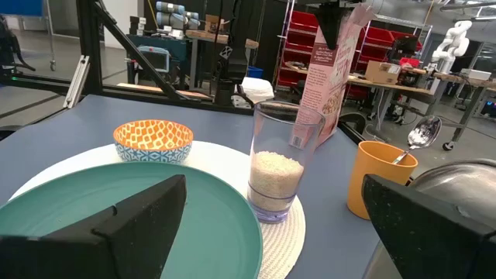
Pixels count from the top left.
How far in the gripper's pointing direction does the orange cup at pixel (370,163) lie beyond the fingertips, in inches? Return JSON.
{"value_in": 8.3}
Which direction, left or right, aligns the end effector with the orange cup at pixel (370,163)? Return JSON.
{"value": "right"}
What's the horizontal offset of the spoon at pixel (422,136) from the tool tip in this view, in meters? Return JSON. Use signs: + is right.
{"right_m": 0.237}
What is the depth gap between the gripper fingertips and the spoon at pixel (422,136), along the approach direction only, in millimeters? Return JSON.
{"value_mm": 239}
